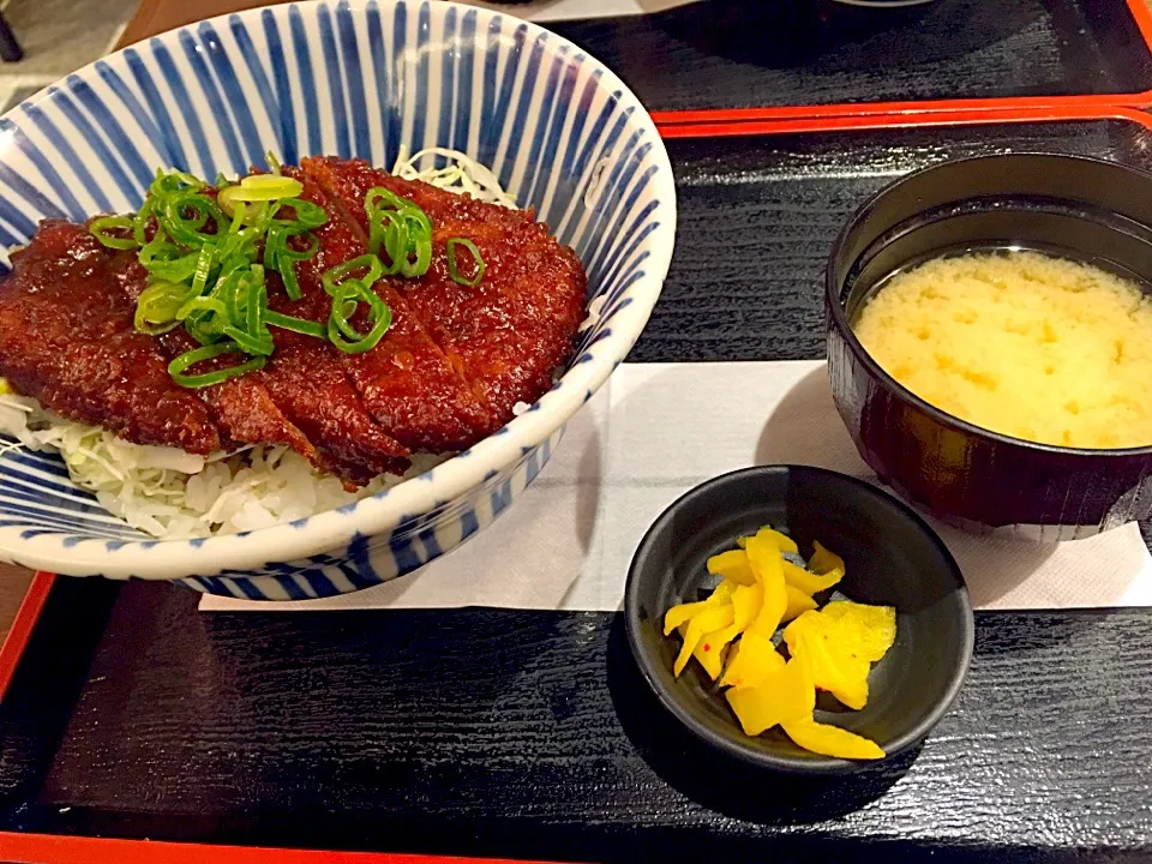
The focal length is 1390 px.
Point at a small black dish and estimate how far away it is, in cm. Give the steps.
Position in the image: (870, 579)
Endpoints: (635, 557), (971, 651)
Span in pixels = √((971 - 635)² + (651 - 557)²) = 349 px
Physical span ≈ 9.4 cm
Distance = focal length · physical span / span in pixels = 1390 · 9.4 / 349 = 37.4 cm
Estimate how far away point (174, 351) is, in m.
0.377
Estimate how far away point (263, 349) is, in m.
0.369
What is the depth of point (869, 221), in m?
0.391
